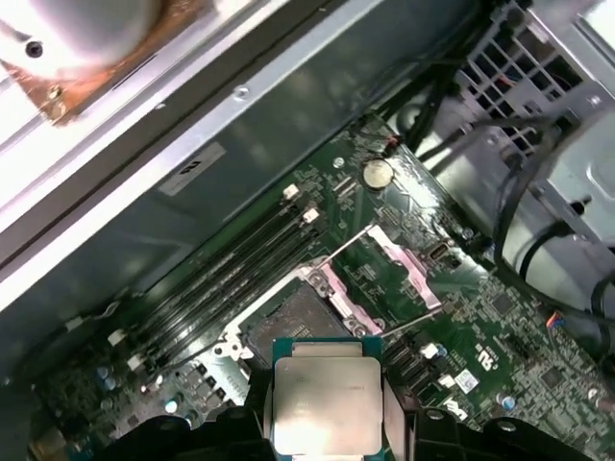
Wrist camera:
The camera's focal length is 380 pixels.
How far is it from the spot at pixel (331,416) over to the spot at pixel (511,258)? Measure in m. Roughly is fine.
0.19 metres
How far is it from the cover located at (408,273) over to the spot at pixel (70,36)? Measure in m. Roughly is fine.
0.28 metres
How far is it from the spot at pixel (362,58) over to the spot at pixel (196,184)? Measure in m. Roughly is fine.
0.10 metres
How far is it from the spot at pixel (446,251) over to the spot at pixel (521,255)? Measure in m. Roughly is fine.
0.07 metres
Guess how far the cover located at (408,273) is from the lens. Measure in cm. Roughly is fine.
26 centimetres
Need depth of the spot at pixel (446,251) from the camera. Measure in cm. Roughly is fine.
25 centimetres
